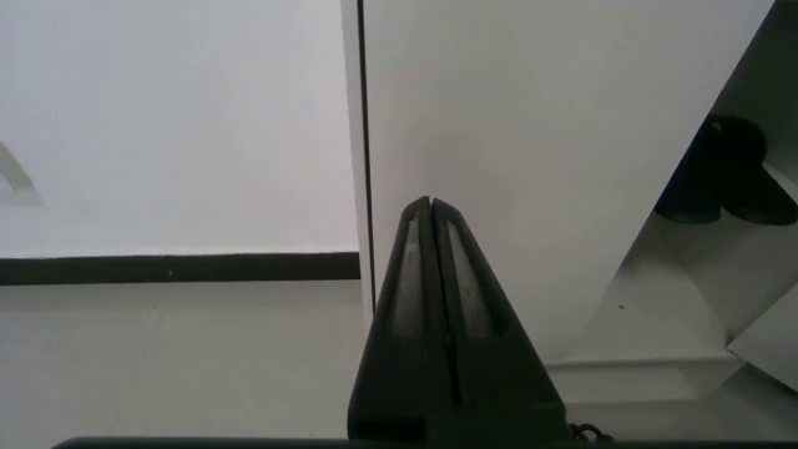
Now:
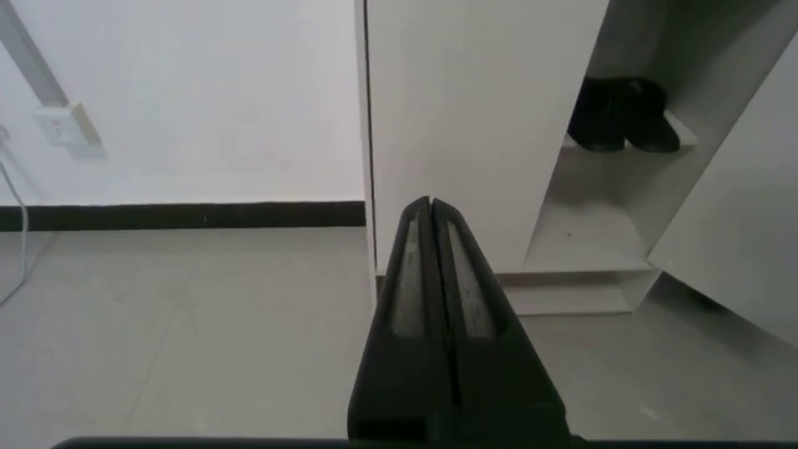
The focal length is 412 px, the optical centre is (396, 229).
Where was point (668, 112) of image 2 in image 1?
[768, 165]
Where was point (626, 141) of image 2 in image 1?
[722, 209]
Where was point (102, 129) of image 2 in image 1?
[31, 170]
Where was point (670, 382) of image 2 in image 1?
out of view
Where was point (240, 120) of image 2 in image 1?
[203, 160]
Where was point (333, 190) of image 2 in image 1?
[323, 239]
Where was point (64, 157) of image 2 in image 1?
out of view
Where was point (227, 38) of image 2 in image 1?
[178, 60]
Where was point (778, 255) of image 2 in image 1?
out of view
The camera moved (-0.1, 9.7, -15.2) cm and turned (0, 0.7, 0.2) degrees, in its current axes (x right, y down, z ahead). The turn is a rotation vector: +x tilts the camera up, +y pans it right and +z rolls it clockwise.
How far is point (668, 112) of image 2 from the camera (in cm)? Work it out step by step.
Match in image 1: (768, 165)
Lens distortion: small
Without the rotation = (768, 165) rotated by (0, -0.7, -0.2) degrees = (759, 164)
Parallax in x = 759 - 668 = 91 px
Pixels from centre = 759 - 396 = 363 px
Depth = (focal length * move right - pixels from centre * move ahead) / parallax = (412 * (-0.1) - 363 * (-15.2)) / 91 = (-41.2 - (-5517.6)) / 91 = 5476.4 / 91 = 60.2 cm
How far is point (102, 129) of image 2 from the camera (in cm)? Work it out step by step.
Match in image 1: (31, 170)
Lens distortion: small
Without the rotation = (31, 170) rotated by (0, -0.7, -0.2) degrees = (22, 171)
Parallax in x = 22 - 102 = -80 px
Pixels from centre = 22 - 396 = -374 px
Depth = (focal length * move right - pixels from centre * move ahead) / parallax = (412 * (-0.1) - (-374) * (-15.2)) / (-80) = (-41.2 - 5684.8) / (-80) = -5726 / (-80) = 71.6 cm
